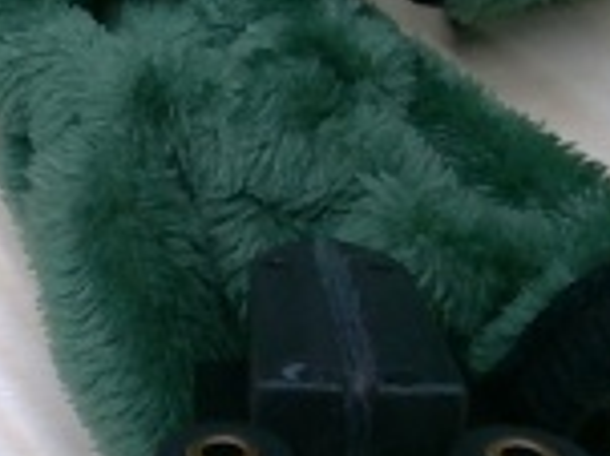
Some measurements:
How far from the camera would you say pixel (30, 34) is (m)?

0.109

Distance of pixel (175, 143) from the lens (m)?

0.101

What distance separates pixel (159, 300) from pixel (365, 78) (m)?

0.039

